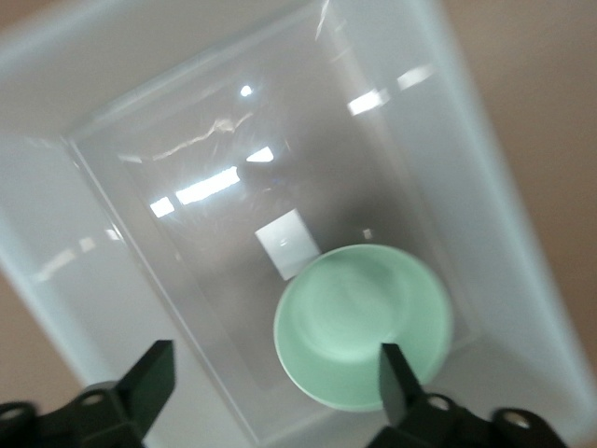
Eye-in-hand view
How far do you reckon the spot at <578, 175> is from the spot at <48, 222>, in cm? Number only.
36.8
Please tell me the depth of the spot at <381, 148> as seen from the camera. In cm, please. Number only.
26.7
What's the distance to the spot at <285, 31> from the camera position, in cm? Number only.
25.1
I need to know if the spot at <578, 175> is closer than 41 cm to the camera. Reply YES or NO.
YES.
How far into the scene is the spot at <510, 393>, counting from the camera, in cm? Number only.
24.1
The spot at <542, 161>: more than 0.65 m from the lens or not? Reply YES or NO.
NO.
